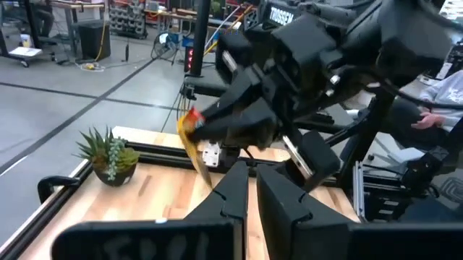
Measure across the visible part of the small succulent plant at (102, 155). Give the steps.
Physical size ≈ 8.3 cm
Edges: (93, 167), (115, 138)
Size in the image = √((115 - 93)² + (167 - 138)²) = 36 px
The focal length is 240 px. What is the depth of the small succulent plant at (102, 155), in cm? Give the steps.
Distance = focal length × physical size / size in the image = 240 × 8.3 / 36 = 55.3 cm
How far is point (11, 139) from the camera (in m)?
1.966
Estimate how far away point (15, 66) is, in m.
3.270
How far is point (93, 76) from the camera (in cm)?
343.1
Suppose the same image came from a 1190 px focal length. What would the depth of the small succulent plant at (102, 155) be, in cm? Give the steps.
Distance = focal length × physical size / size in the image = 1190 × 8.3 / 36 = 274.4 cm
